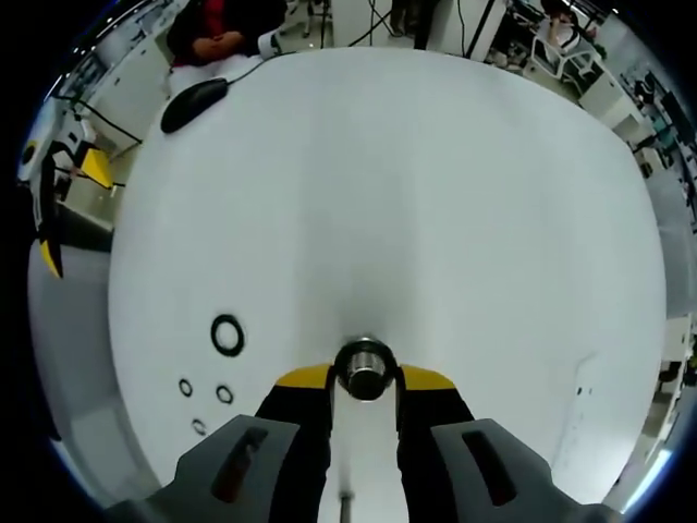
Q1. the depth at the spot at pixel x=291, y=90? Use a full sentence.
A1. The camera sees the spot at pixel x=291, y=90 at a depth of 199 millimetres.

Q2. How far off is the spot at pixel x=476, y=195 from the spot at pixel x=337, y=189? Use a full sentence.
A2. Going straight from the spot at pixel x=337, y=189 to the spot at pixel x=476, y=195 covers 121 millimetres.

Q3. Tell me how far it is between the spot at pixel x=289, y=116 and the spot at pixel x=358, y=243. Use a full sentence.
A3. Measured in 3D, the distance from the spot at pixel x=289, y=116 to the spot at pixel x=358, y=243 is 155 millimetres.

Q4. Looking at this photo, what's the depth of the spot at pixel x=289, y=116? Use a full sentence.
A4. From the viewpoint of this photo, the spot at pixel x=289, y=116 is 192 millimetres away.

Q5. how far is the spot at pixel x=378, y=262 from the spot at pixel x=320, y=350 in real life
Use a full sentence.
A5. Measured point to point, the spot at pixel x=320, y=350 and the spot at pixel x=378, y=262 are 77 millimetres apart.

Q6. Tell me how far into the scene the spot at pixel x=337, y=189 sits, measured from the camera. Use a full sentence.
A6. From the lens, the spot at pixel x=337, y=189 is about 178 millimetres away.

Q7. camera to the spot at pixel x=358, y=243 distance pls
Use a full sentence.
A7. In this image, the depth of the spot at pixel x=358, y=243 is roughly 171 millimetres.

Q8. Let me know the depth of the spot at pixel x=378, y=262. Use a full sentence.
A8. The distance between the lens and the spot at pixel x=378, y=262 is 168 millimetres.

